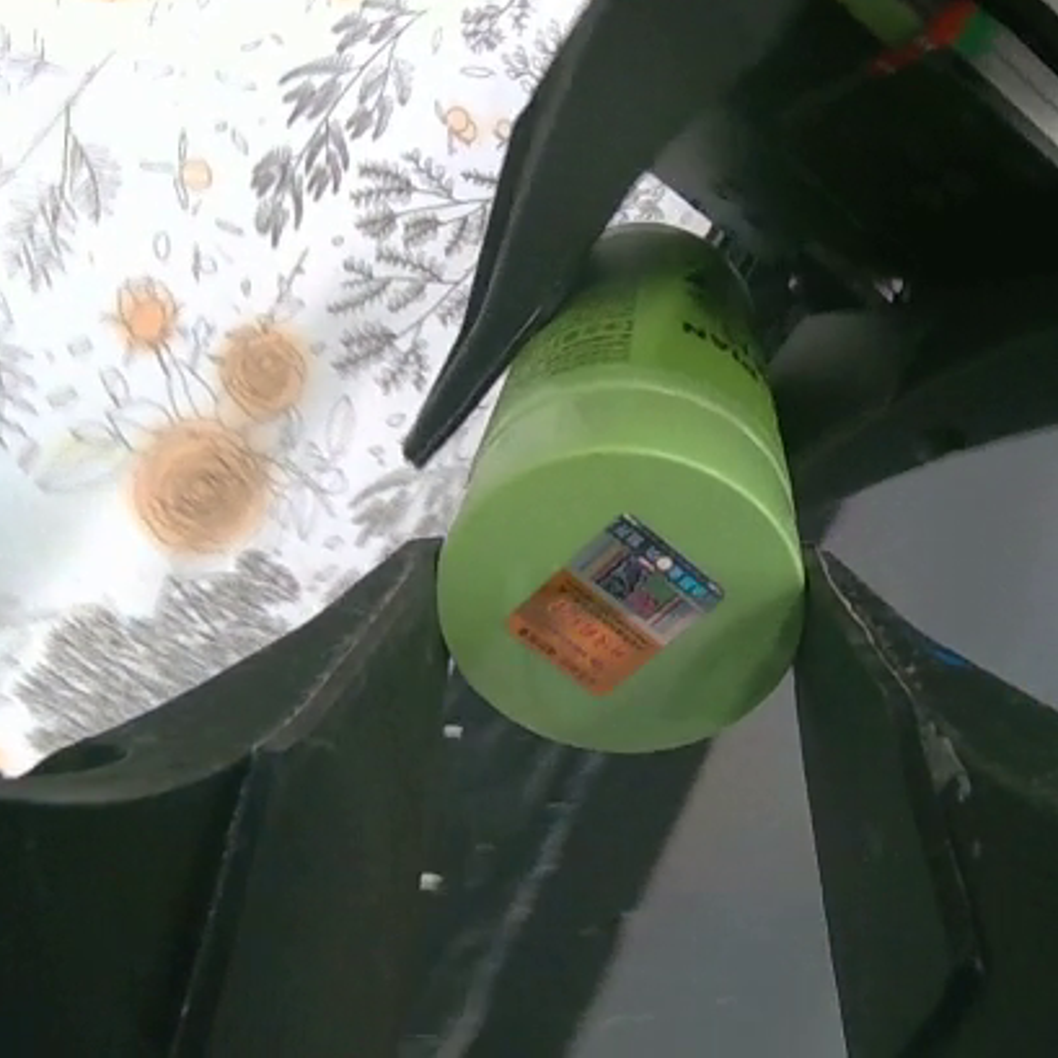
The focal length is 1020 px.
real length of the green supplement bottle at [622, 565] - 72 millimeters
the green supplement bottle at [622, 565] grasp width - 45 millimeters
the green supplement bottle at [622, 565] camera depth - 131 millimeters
